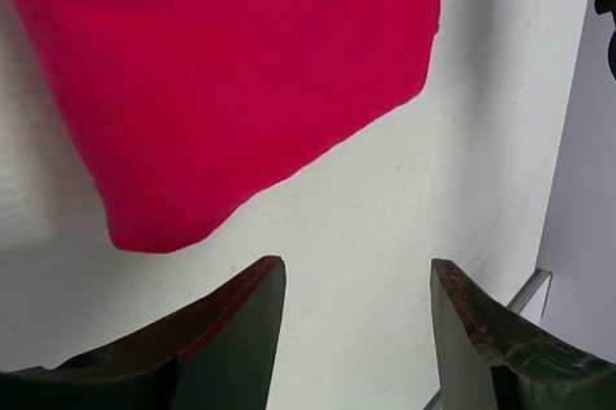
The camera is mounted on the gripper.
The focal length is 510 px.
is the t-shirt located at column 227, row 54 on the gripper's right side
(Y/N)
N
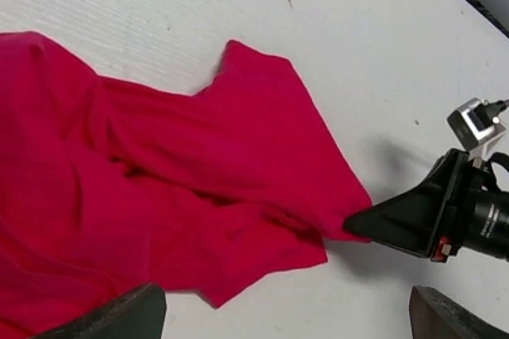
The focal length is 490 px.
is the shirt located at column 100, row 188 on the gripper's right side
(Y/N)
N
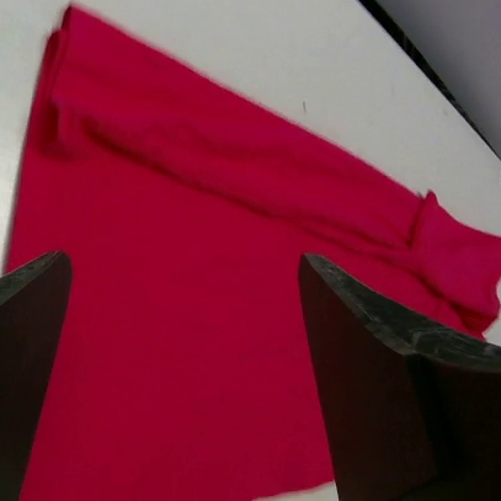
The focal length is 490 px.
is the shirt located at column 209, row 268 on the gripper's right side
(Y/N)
Y
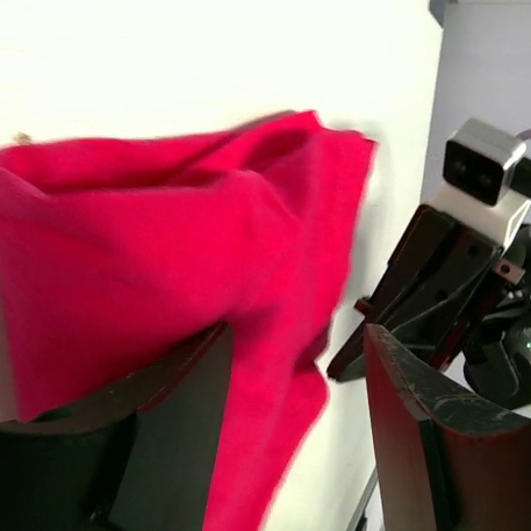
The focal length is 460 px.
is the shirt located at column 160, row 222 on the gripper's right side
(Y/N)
N
